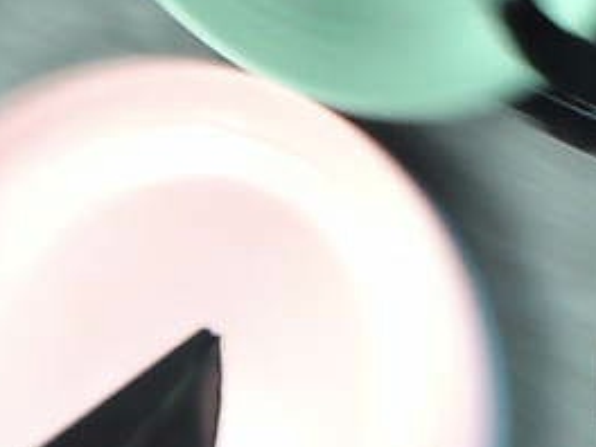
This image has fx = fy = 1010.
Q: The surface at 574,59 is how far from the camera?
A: Approximately 0.282 m
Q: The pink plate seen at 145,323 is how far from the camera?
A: Approximately 0.337 m
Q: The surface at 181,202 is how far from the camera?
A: Approximately 0.340 m
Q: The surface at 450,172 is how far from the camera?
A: Approximately 0.321 m
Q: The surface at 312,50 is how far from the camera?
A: Approximately 0.268 m
